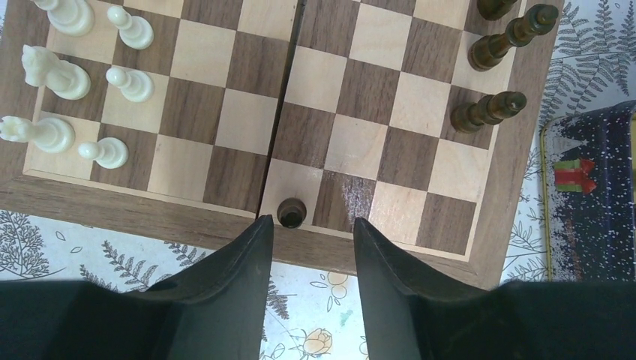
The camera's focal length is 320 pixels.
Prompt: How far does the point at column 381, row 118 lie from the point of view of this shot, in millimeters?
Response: 176 millimeters

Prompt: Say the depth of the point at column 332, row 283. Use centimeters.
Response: 20.3 centimeters

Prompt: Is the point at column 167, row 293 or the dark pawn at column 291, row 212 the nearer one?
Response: the point at column 167, row 293

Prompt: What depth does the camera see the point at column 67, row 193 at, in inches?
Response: 6.5 inches

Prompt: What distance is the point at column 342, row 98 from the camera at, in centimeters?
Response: 17.4 centimeters

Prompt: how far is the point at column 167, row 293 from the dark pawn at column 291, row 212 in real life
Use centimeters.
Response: 8.8 centimeters

